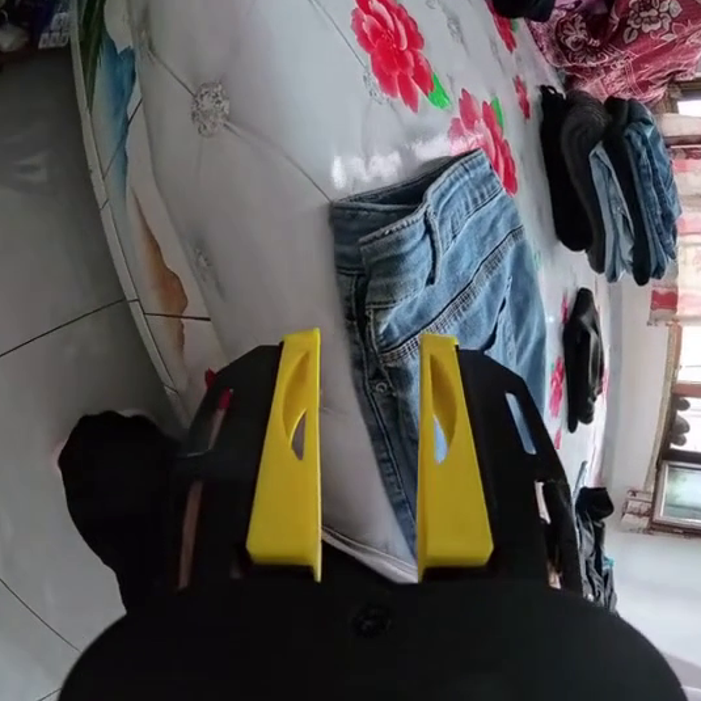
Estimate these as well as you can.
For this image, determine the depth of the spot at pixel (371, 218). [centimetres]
22.2
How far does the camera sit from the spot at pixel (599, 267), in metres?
0.695
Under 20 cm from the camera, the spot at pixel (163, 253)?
nope
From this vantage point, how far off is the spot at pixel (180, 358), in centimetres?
49.8
